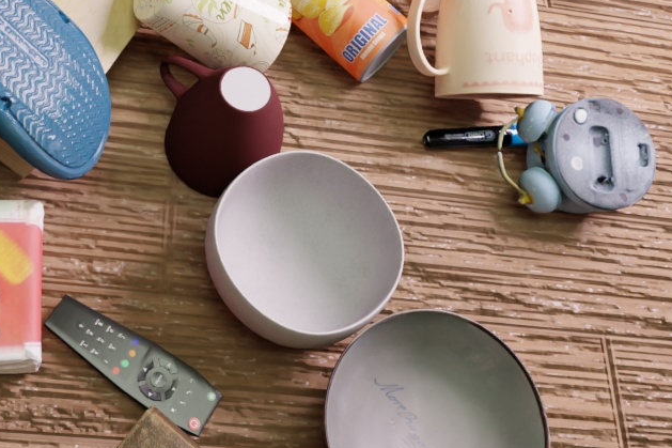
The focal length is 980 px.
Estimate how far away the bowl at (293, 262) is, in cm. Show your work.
Opposite edges: (205, 249), (404, 249)
Actual size ≈ 13.9 cm
Apparent size = 404 - 205 = 199 px
Distance from the camera = focal length · actual size / apparent size = 980 · 13.9 / 199 = 68.5 cm
